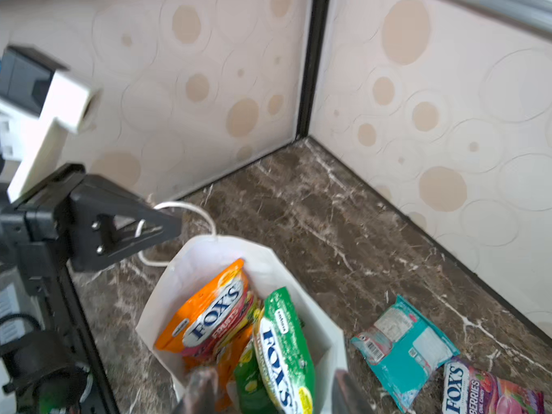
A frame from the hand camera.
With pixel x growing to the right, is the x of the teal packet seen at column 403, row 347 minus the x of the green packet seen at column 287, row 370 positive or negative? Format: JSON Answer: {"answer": "positive"}
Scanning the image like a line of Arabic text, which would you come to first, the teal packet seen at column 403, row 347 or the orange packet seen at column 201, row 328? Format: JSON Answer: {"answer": "the teal packet"}
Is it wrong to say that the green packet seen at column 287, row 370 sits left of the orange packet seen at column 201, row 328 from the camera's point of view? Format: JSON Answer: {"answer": "yes"}
